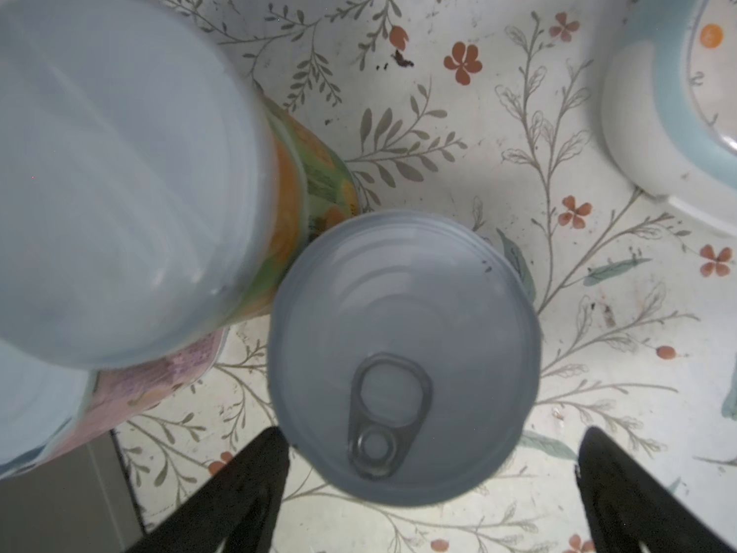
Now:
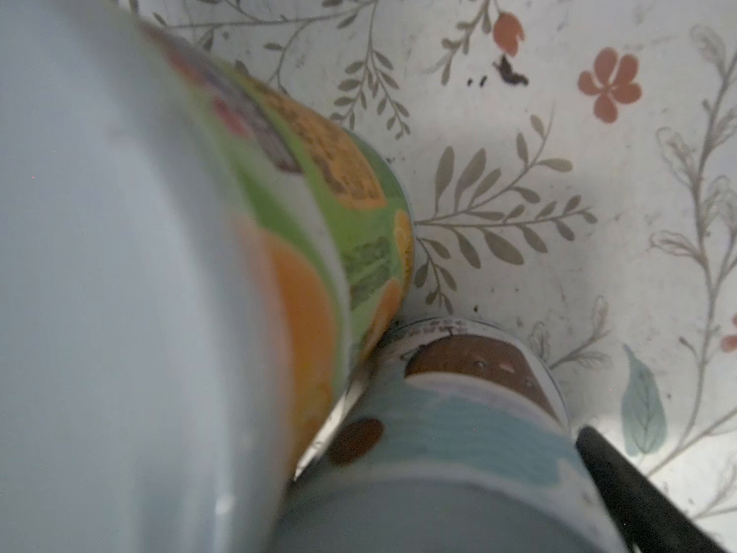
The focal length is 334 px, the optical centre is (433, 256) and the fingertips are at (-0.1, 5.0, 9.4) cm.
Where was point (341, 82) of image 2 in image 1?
[294, 74]
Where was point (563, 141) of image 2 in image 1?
[439, 98]
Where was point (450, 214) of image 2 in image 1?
[372, 152]
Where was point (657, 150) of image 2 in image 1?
[497, 99]
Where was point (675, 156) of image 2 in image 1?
[508, 101]
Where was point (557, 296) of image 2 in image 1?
[448, 200]
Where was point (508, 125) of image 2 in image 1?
[404, 92]
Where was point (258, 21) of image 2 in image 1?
[239, 40]
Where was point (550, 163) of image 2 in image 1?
[433, 113]
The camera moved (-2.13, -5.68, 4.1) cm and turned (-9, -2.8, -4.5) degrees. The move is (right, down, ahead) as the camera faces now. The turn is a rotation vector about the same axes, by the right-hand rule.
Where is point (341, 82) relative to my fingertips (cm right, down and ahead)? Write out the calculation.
In image 1: (294, 74)
Lens distortion: small, but non-square pixels can throw off triangulation
Depth by eye ≈ 10.0 cm
Right of the camera ≈ -2.8 cm
Down from the camera ≈ -4.9 cm
From the fingertips = (right, down, depth) − fingertips = (-2.8, -4.9, 10.0) − (-0.1, 5.0, 9.4) = (-2.7, -9.9, 0.6) cm
Is that point where the fingertips would close? no
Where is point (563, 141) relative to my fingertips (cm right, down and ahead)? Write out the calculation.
In image 1: (439, 98)
Lens distortion: small, but non-square pixels can throw off triangulation
Depth by eye ≈ 9.5 cm
Right of the camera ≈ 3.7 cm
Down from the camera ≈ -3.1 cm
From the fingertips = (right, down, depth) − fingertips = (3.7, -3.1, 9.5) − (-0.1, 5.0, 9.4) = (3.8, -8.1, 0.1) cm
Is that point where the fingertips would close? no
